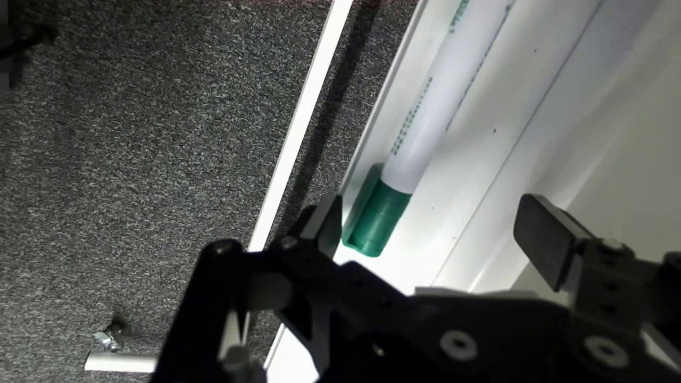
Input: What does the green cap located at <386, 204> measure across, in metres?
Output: 0.016 metres
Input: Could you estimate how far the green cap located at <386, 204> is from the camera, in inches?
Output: 6.1 inches
